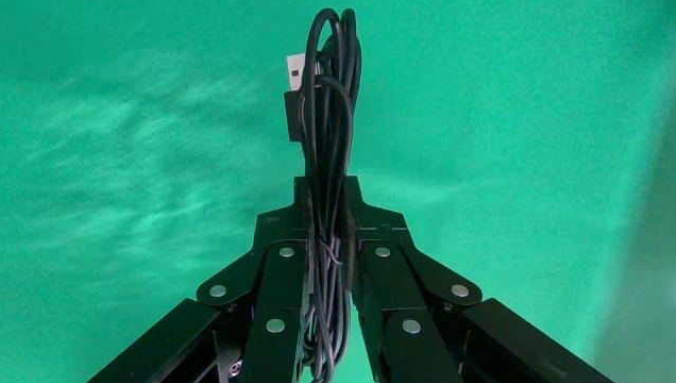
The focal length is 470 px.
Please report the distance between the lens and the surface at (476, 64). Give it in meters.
around 0.299 meters

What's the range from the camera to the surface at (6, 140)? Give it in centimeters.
around 21.5 centimeters

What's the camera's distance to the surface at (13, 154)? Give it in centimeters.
around 21.7 centimeters

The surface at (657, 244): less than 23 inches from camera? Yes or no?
yes

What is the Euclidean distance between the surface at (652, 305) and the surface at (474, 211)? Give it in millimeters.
around 200 millimeters

